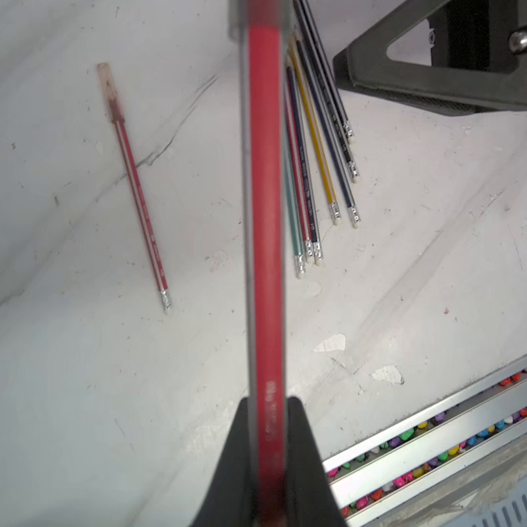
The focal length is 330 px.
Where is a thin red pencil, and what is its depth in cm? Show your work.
Pixel: (107, 84)
Edges: (102, 62), (167, 309)
Size in pixels = sqrt((167 - 102)^2 + (309 - 62)^2) = 255 px
Physical size ≈ 20.1 cm
Distance = focal length * physical size / size in pixels = 330 * 20.1 / 255 = 26.0 cm
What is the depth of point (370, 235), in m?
0.300
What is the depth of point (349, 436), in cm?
27.9
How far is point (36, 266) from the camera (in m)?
0.255
